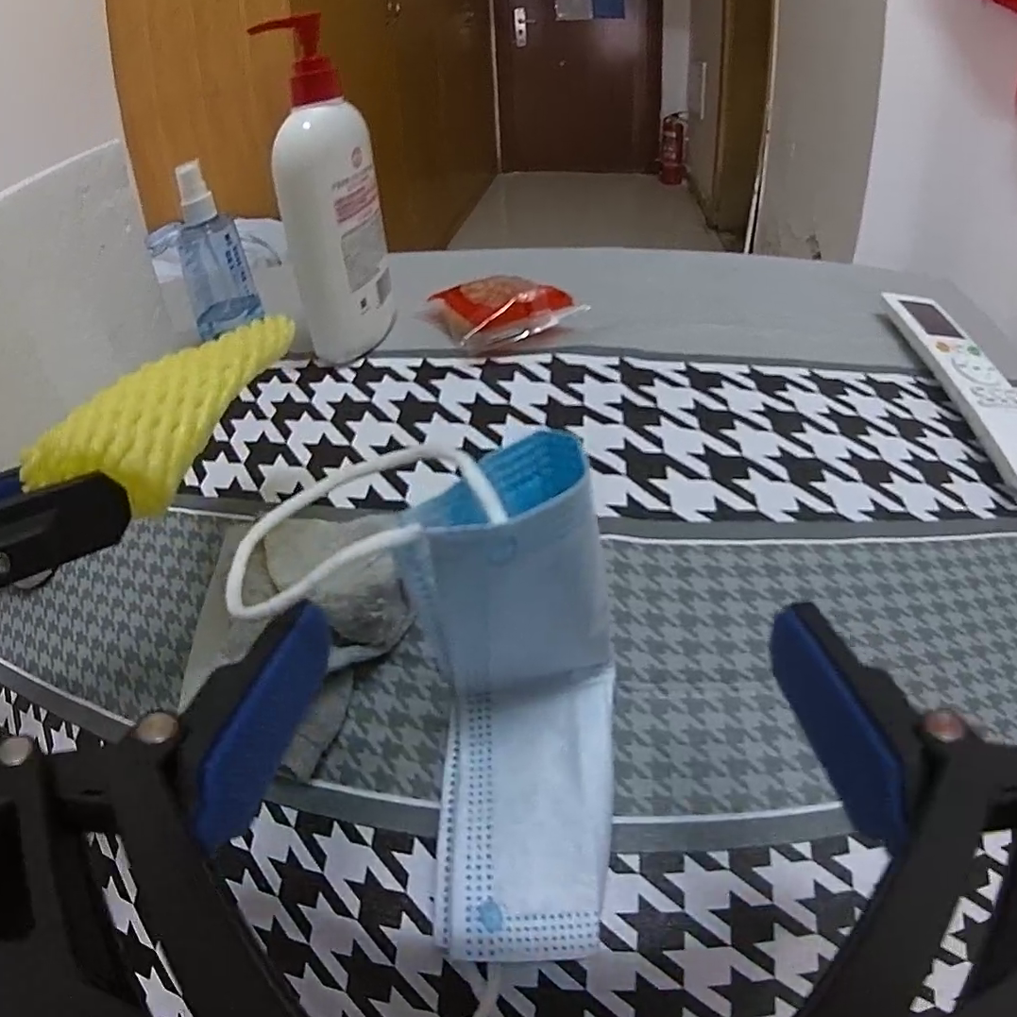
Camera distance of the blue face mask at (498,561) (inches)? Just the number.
4.1

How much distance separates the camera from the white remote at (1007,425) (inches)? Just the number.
9.1

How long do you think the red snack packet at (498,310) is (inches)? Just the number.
3.0

